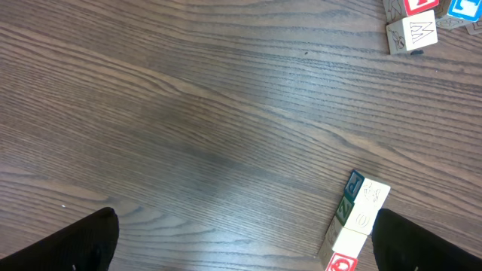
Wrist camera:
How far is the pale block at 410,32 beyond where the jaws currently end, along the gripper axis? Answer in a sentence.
The axial distance from the jaws to the pale block at 410,32 is 17.7 cm.
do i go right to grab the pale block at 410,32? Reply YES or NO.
YES
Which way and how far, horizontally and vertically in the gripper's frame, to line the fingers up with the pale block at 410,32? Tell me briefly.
Go 15.9 cm right and 5.9 cm up.
